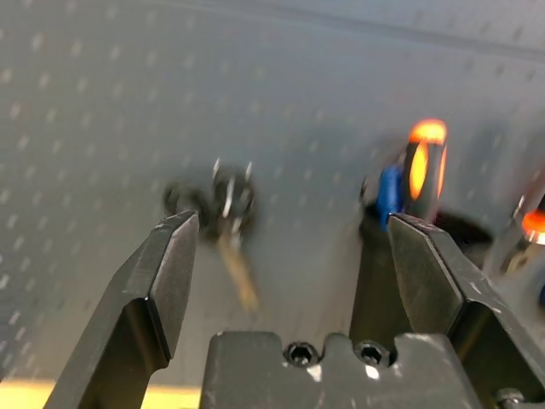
[request] Find the depth of the spot at (x=84, y=217). [centimeters] Digits only.
[reply] 28.3
[request] Find the depth of the spot at (x=279, y=221). [centimeters] Digits only.
[reply] 29.3
[request] Need depth of the spot at (x=463, y=157) from the camera. [centimeters] Digits only.
[reply] 27.0
[request] Please tell me the depth of the spot at (x=413, y=172) as seen from the camera. [centimeters] Digits only.
[reply] 21.6
